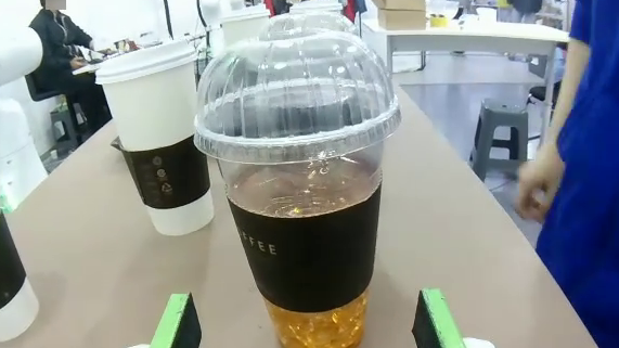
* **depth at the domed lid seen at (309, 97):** 5.6 in
